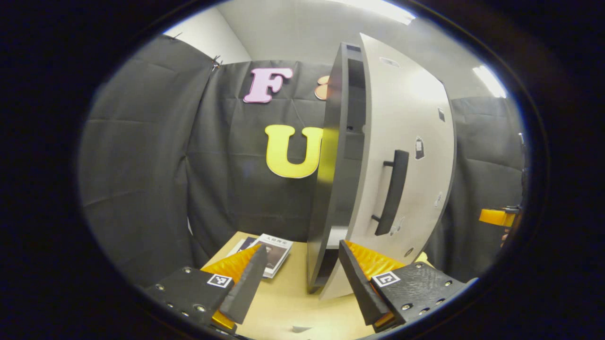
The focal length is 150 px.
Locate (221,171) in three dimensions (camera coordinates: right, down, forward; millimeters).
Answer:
(-482, -6, 818)

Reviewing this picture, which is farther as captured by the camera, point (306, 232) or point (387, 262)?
point (306, 232)

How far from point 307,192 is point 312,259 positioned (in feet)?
1.487

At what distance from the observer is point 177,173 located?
66.7 cm

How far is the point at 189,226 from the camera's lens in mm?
792

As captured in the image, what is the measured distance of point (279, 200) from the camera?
849mm

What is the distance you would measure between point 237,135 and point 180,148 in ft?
1.232

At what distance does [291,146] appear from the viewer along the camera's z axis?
83.3 cm

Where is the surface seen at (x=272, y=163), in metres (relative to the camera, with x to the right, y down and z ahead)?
(-0.165, -0.059, 0.830)

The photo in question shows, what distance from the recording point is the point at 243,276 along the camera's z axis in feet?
0.258

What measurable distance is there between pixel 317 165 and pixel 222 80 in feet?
3.141

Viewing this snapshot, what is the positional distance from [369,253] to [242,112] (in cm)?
97.8

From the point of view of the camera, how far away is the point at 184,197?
0.709 m

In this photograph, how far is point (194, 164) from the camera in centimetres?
77.4

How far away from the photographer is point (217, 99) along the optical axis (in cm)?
78.2

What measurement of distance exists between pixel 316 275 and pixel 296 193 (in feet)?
1.761

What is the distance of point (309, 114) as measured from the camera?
0.833 meters

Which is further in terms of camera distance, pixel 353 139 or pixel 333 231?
pixel 353 139

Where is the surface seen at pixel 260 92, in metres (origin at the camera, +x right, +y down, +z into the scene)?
(-0.263, -0.586, 0.819)

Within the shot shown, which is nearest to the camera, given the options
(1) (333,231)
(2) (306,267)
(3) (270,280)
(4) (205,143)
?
(1) (333,231)

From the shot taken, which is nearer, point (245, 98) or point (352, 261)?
point (352, 261)

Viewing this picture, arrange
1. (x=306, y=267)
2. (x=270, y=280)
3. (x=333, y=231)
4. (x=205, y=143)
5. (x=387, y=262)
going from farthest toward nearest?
(x=205, y=143) > (x=306, y=267) > (x=270, y=280) > (x=333, y=231) > (x=387, y=262)

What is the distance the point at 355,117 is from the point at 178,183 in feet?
3.388
